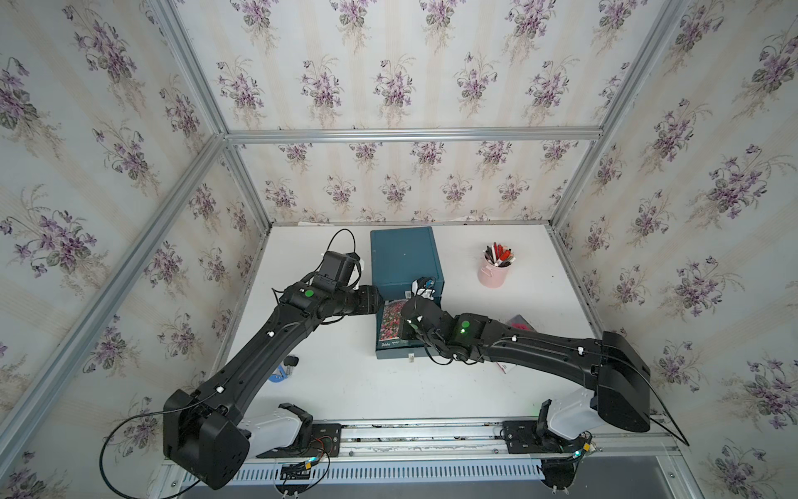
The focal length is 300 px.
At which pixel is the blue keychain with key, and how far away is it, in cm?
(290, 362), 84.3 cm
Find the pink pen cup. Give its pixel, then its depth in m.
(491, 276), 0.973 m
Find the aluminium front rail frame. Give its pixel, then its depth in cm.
(424, 452), 73.6 cm
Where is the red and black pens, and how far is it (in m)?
(495, 254), 1.001 m
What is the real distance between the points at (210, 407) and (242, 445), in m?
0.082
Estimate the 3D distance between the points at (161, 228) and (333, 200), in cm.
58.9
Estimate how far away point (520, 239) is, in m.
1.188
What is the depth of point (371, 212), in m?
1.226
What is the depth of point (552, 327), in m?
0.953
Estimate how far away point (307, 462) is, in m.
0.707
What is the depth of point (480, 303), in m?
1.051
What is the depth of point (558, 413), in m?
0.606
